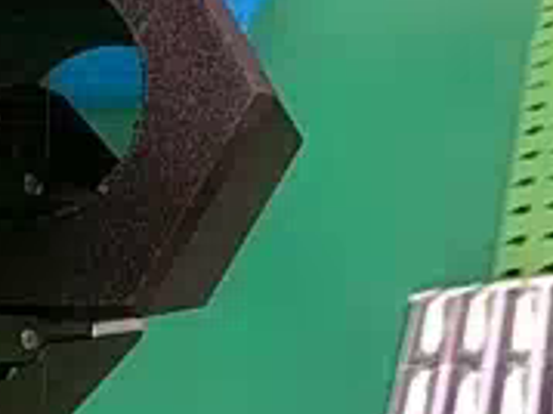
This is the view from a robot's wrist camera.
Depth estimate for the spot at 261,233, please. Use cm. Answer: It's about 49.9 cm away.
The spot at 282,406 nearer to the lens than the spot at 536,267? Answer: Yes.
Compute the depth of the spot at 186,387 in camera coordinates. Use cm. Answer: The spot at 186,387 sits about 42.2 cm away.
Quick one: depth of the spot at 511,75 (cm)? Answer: Its depth is about 95.1 cm.
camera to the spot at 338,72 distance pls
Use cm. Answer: The spot at 338,72 sits about 61.6 cm away.
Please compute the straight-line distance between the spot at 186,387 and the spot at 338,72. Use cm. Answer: It's about 32.3 cm.
